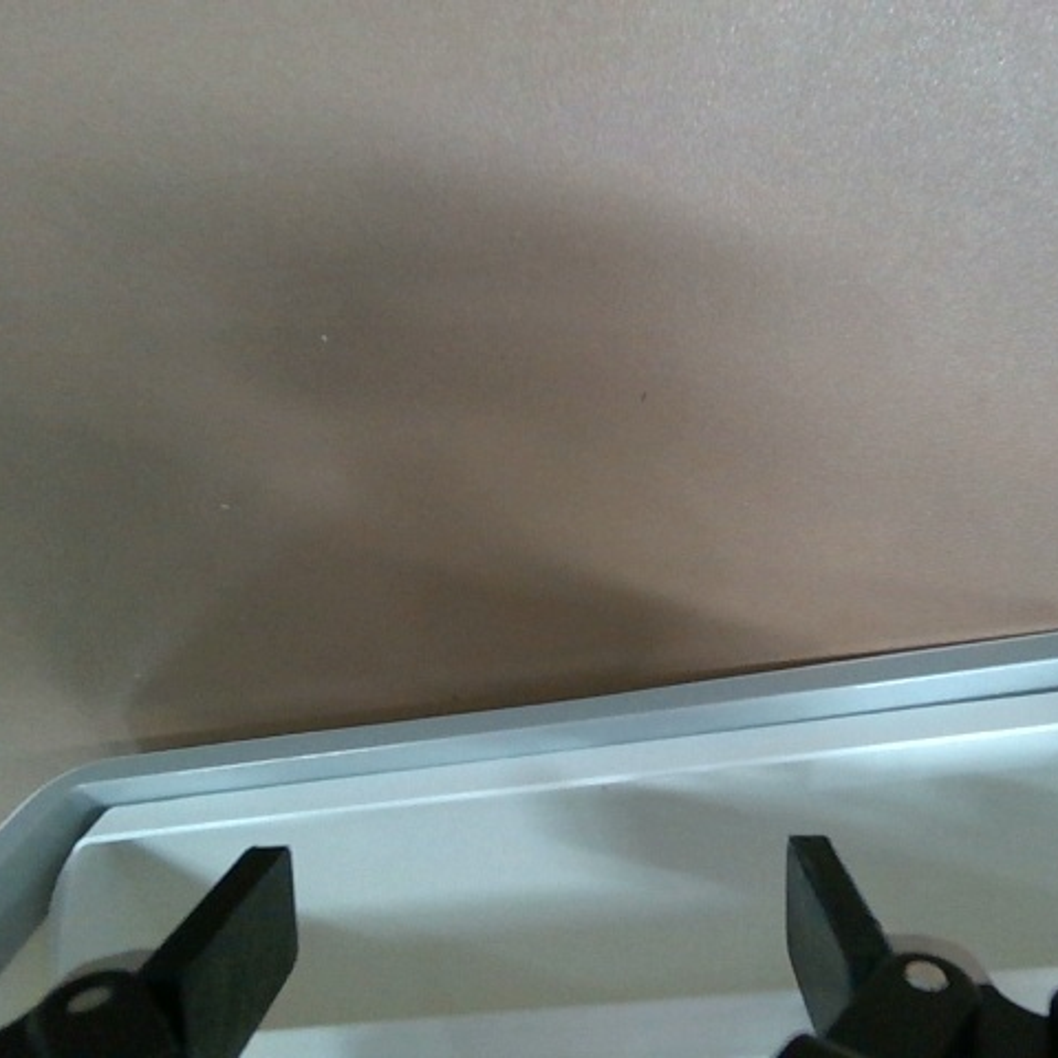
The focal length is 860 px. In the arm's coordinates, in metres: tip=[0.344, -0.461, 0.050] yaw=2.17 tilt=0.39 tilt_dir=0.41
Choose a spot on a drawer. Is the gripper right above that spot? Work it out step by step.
Drawer: pixel (616, 739)
Where the gripper would land: (566, 736)
Error right in the picture: about 0.012 m
Error up in the picture: about -0.001 m
Picture right, in the arm's axes = (cos(yaw), sin(yaw)) = (cos(2.17), sin(2.17)) = (-0.564, 0.826)
Picture up, in the arm's axes = (-sin(yaw), cos(yaw)) = (-0.826, -0.564)
Move = error right * picture right + error up * picture up = 0.012 * (-0.564, 0.826) + (-0.001) * (-0.826, -0.564) = (-0.006, 0.010) m
Target = tip + move = (0.344, -0.461) + (-0.006, 0.010) = (0.338, -0.451) m
Length of the move = sqrt((-0.006)^2 + 0.010^2) = 0.012 m
Lined up (within 0.02 m)? 0.012 < 0.02, so yes
